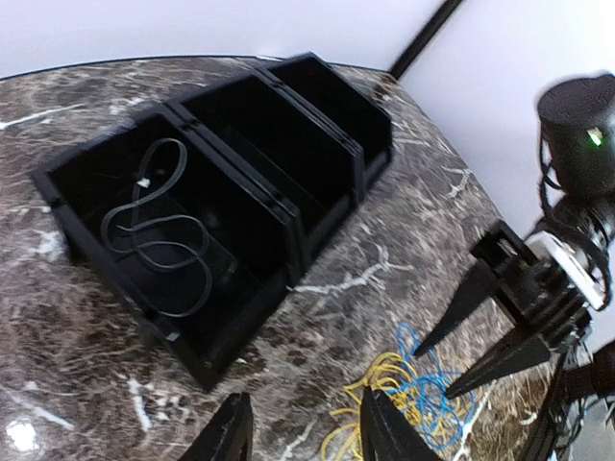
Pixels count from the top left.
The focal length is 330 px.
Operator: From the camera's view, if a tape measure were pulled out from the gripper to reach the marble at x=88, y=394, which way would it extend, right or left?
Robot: Left
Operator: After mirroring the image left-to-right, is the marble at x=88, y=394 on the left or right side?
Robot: Right
